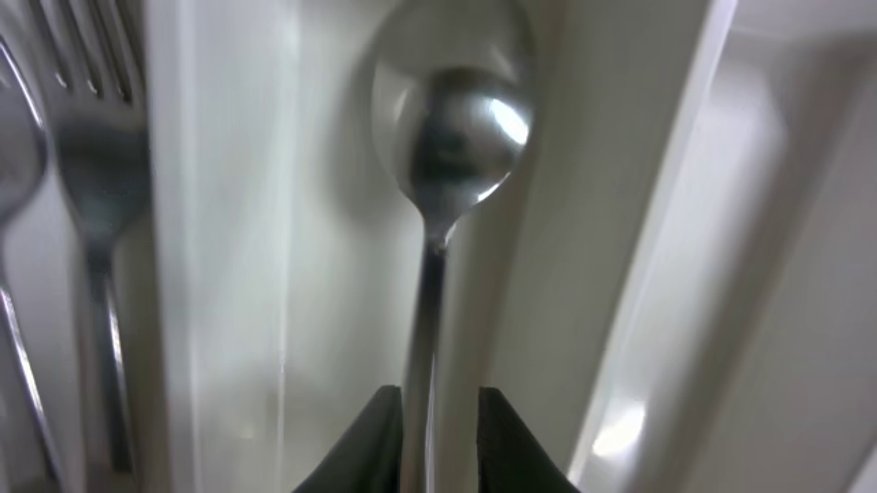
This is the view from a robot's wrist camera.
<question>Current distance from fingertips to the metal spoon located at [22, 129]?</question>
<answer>0.128 meters.</answer>
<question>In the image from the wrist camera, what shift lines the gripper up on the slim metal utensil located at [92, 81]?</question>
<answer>Left 0.090 meters / up 0.062 meters.</answer>
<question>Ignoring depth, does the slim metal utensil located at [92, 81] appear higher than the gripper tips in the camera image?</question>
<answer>Yes.</answer>
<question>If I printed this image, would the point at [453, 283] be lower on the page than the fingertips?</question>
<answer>No.</answer>
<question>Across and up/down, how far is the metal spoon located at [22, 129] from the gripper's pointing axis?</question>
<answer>Left 0.109 meters / up 0.051 meters.</answer>
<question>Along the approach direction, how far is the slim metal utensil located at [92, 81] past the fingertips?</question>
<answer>0.050 meters.</answer>
